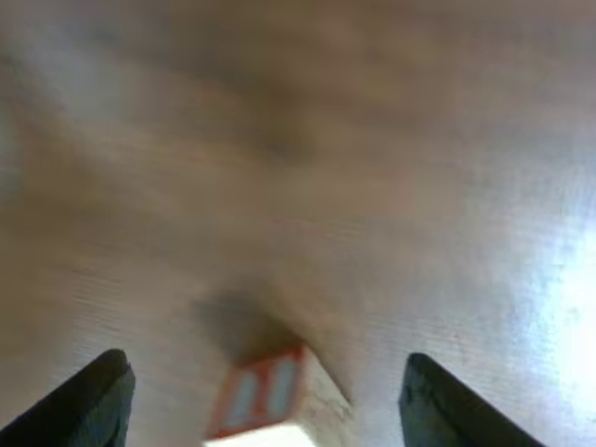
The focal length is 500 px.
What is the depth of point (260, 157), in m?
0.13
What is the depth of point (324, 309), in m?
0.14
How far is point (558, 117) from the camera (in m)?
0.11
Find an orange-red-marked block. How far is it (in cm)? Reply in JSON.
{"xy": [271, 403], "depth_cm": 13.7}
